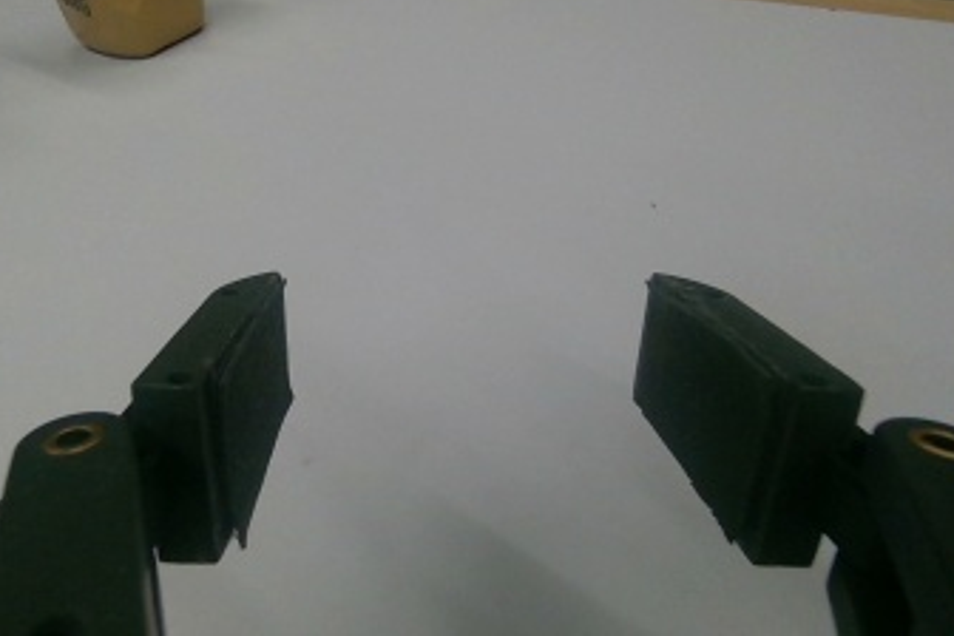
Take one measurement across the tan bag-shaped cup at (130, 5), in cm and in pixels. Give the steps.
Actual size ≈ 7.5 cm
Endpoints: (61, 5), (203, 5)
Size in pixels = 203 - 61 = 142 px
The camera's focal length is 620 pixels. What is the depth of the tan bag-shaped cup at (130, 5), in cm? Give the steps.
Distance from the camera = focal length × actual size / size in pixels = 620 × 7.5 / 142 = 32.7 cm
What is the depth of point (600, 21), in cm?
31.9
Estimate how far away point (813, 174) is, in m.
0.209
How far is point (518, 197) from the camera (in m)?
0.217
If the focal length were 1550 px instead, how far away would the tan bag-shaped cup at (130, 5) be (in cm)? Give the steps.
Distance from the camera = focal length × actual size / size in pixels = 1550 × 7.5 / 142 = 81.9 cm
